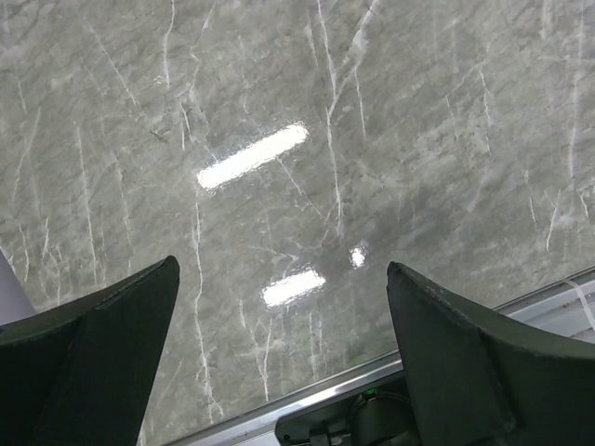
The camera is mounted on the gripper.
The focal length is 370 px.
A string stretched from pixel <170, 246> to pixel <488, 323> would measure 30.5cm.
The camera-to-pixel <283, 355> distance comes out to 34.7cm.
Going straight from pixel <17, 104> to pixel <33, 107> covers 1.5cm.
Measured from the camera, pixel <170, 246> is 34.1cm away.
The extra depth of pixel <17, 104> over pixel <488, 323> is 25.2cm.
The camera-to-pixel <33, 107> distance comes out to 33.4cm.
